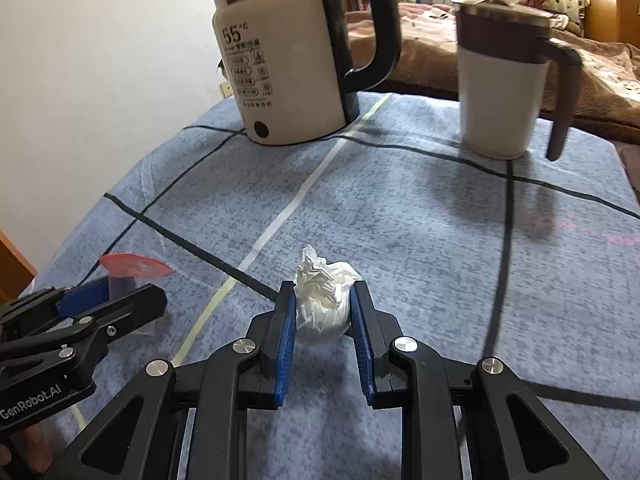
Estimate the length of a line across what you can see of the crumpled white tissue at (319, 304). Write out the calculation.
Physical size ~ 3.4 cm
Edge pixels: (309, 342), (332, 263)
Size in the image = sqrt((332 - 309)**2 + (342 - 263)**2) = 82 px
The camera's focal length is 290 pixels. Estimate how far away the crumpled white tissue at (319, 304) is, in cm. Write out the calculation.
Distance from the camera = focal length * physical size / size in the image = 290 * 3.4 / 82 = 12.0 cm
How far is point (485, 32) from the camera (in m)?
0.153
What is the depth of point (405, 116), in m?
0.284
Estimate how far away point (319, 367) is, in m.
0.130
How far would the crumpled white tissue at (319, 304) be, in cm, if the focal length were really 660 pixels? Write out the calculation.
Distance from the camera = focal length * physical size / size in the image = 660 * 3.4 / 82 = 27.4 cm
